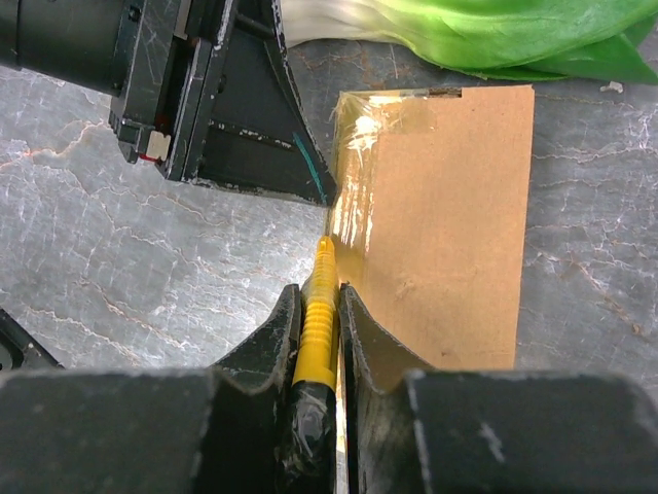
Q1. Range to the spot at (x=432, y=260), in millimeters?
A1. 189 mm.

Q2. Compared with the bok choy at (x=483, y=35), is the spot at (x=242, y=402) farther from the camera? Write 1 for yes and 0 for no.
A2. 0

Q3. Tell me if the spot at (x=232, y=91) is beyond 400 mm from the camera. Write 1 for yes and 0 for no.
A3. 0

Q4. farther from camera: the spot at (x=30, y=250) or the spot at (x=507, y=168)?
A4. The spot at (x=30, y=250).

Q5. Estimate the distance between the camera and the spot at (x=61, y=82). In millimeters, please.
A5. 339 mm.

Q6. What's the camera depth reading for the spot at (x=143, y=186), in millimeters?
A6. 304 mm.

